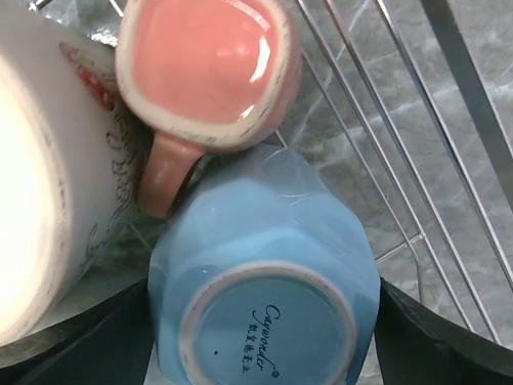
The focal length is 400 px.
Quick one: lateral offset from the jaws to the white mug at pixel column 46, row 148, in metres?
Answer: left by 0.04 metres
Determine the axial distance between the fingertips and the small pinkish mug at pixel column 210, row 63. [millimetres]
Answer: around 18 millimetres
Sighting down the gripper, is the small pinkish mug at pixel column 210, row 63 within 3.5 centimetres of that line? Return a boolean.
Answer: false
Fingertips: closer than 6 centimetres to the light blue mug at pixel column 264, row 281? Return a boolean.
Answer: true
